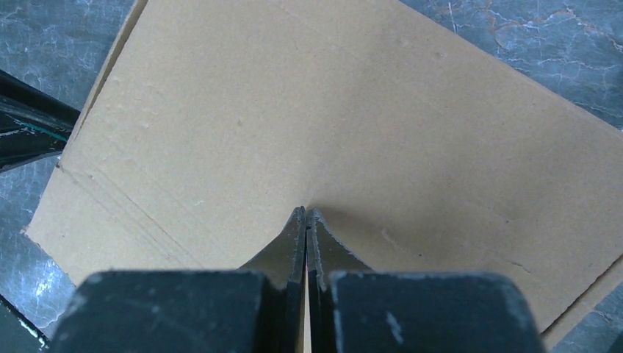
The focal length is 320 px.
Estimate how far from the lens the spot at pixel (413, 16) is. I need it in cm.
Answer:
Around 14.4 centimetres.
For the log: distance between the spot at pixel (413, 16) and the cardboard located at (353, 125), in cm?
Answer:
About 5.6 centimetres, straight-line.
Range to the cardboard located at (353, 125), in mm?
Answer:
Around 151 millimetres.
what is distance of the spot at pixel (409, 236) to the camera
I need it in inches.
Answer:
Roughly 5.7 inches.
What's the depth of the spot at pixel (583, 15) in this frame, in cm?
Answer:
17.0 centimetres from the camera.
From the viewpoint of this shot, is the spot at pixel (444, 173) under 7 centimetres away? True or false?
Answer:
False.
